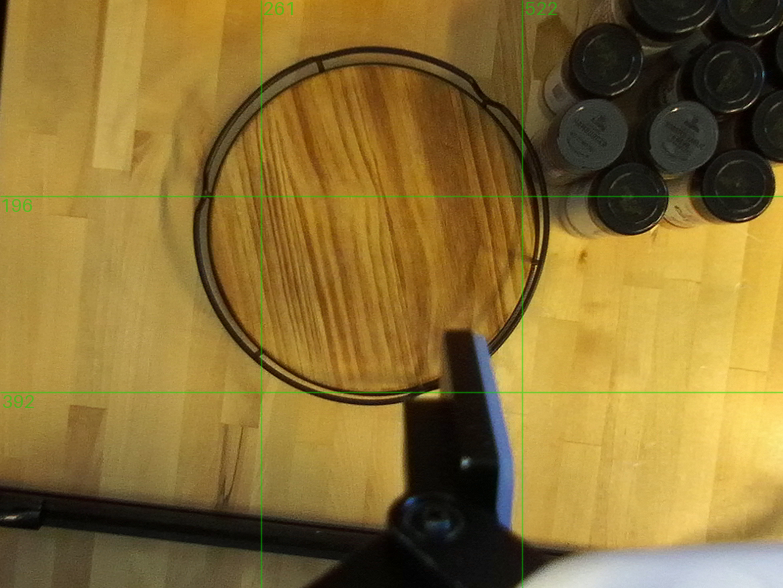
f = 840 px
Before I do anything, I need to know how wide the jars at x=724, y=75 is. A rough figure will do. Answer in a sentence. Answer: I'd say 50 mm.
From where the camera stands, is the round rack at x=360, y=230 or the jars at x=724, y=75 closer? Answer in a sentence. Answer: The jars is closer to the camera.
